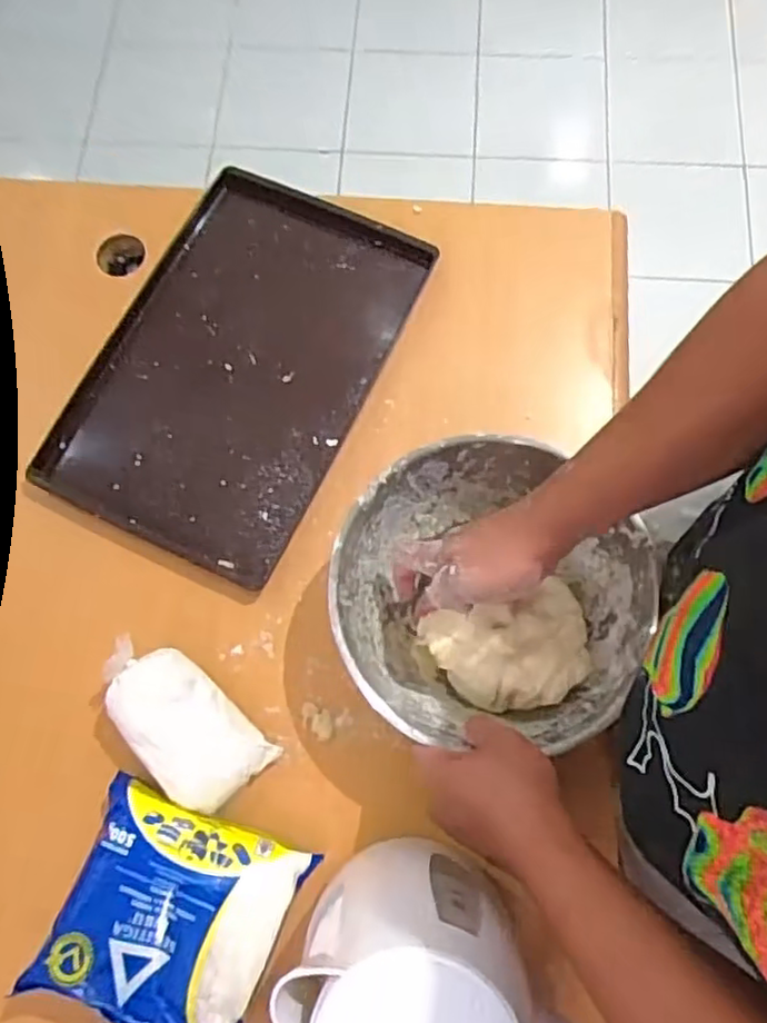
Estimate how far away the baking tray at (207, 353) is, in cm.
68.3
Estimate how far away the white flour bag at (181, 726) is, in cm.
57.8
